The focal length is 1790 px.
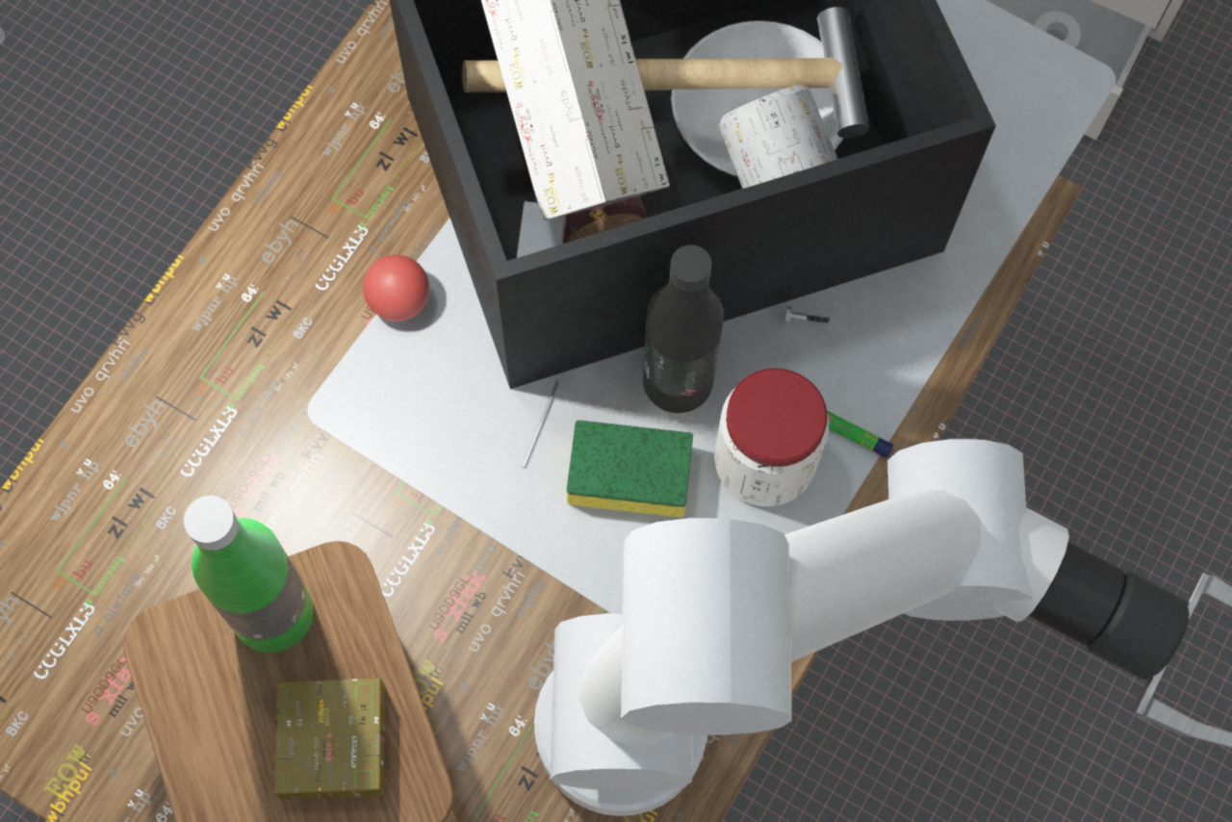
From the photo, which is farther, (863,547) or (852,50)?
(852,50)

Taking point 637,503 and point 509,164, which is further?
point 509,164

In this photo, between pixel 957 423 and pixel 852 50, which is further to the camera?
pixel 957 423

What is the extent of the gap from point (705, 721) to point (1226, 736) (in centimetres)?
46.5

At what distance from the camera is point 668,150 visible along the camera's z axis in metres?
1.600

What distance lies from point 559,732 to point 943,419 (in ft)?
1.473

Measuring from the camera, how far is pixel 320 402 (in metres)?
1.515

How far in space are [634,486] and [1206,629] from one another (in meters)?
1.081

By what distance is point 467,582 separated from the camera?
146.2 centimetres

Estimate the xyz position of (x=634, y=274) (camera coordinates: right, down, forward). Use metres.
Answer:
(0.015, -0.106, 1.391)

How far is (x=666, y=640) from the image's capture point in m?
1.057

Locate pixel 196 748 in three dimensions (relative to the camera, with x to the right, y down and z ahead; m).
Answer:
(-0.299, 0.241, 1.279)

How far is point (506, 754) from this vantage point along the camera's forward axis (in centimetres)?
141.3

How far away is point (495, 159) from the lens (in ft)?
5.235

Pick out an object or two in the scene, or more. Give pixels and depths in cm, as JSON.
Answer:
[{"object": "hammer", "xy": [745, 73], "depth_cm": 148.7}]

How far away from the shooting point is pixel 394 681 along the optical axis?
4.255ft

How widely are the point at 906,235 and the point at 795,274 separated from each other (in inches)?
3.91

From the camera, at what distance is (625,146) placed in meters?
1.411
